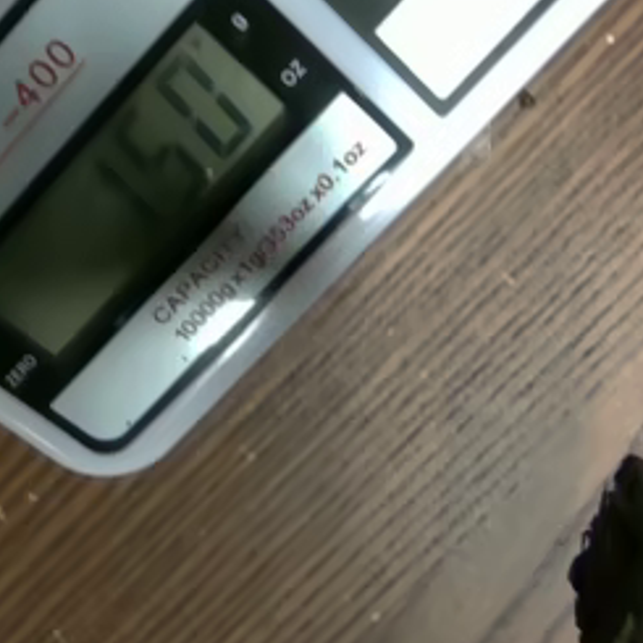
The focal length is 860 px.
the on-screen vertical direction for getting the scale at (59, 24) to the display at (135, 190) is down
To be horizontally centred in the photo, the scale at (59, 24) would need to move right.
Horizontal centring requires the display to move toward the right.
